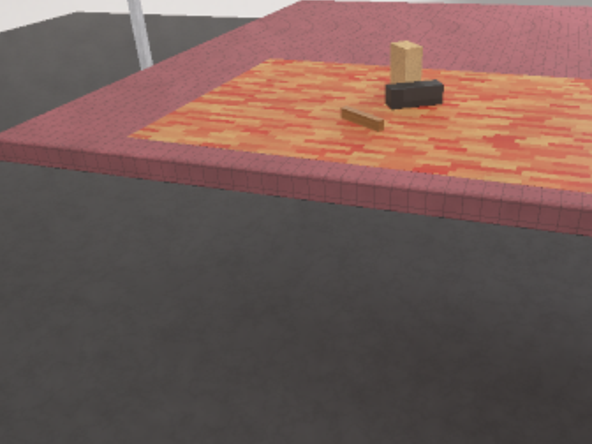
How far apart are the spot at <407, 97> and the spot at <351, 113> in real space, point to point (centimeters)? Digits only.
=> 9
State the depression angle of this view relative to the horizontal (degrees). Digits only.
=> 29
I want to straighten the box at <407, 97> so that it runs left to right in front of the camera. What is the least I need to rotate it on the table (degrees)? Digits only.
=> 9
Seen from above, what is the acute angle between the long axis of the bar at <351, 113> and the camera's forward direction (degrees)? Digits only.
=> 33
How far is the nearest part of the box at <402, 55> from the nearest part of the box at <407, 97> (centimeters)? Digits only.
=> 1
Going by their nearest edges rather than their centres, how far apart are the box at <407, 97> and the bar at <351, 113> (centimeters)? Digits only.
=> 6
